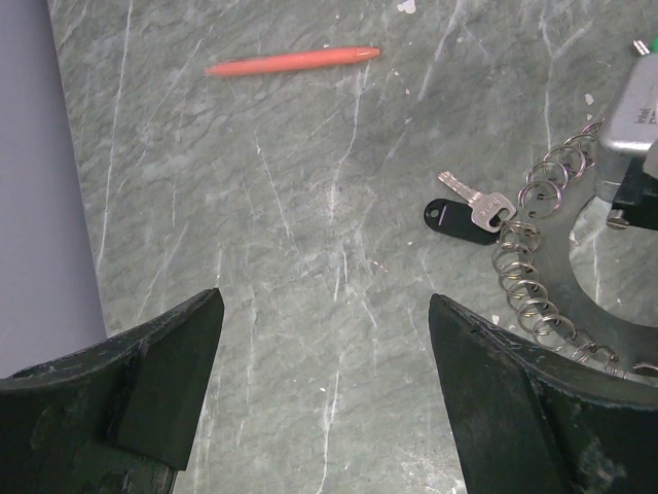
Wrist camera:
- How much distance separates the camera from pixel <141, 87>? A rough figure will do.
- 36 cm
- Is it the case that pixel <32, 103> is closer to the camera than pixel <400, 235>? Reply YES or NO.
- NO
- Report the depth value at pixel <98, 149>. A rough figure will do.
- 37 cm
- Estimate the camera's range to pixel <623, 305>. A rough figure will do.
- 23 cm
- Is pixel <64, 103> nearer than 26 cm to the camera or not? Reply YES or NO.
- NO
